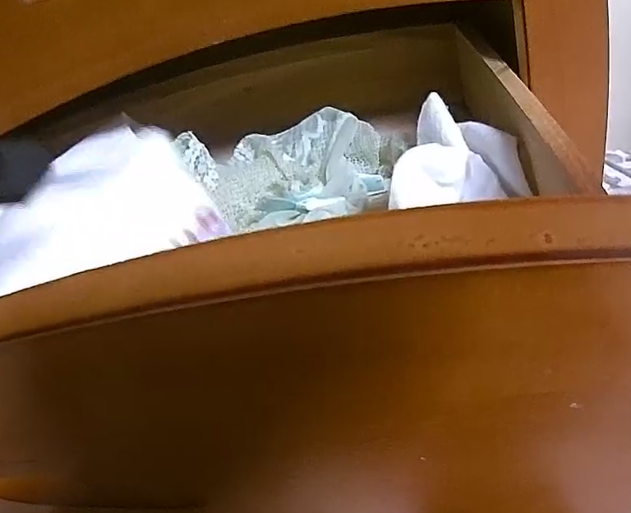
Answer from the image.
Input: Is the surface at 548,274 nearer the camera than the surface at 586,509, or is it the reverse?
Output: the surface at 548,274
Input: Which object lies further away from the lens, the surface at 610,203 or the surface at 5,50?
Output: the surface at 5,50
Input: Is the surface at 601,325 less than 20 centimetres out from the lens?
Output: yes
Input: The surface at 38,78: more than 38 centimetres from the lens or not?
Output: no
Input: Tell me the distance between the camera and the surface at 610,202.
Output: approx. 8 centimetres
Input: Judging from the image, how far is the surface at 38,78 from the surface at 548,274?
Output: approx. 29 centimetres
